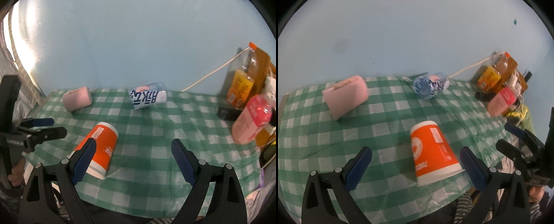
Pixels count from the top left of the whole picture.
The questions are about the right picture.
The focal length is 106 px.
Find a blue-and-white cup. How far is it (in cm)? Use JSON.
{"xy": [429, 86], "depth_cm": 26.4}
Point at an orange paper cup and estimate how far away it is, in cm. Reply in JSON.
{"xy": [433, 151], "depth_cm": 15.8}
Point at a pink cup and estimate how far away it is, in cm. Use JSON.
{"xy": [347, 96], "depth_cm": 17.7}
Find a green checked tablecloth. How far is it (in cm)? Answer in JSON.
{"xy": [381, 120], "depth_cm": 23.8}
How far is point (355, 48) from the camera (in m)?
0.207
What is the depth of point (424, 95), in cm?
29.5
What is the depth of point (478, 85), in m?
0.469
